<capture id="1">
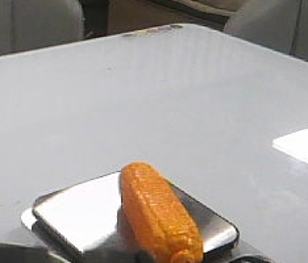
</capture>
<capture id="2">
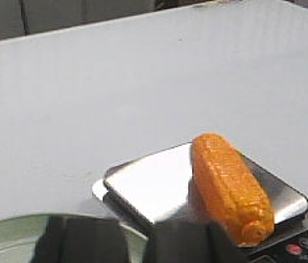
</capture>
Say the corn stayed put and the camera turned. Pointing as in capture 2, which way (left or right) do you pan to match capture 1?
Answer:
right
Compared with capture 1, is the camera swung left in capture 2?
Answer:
yes
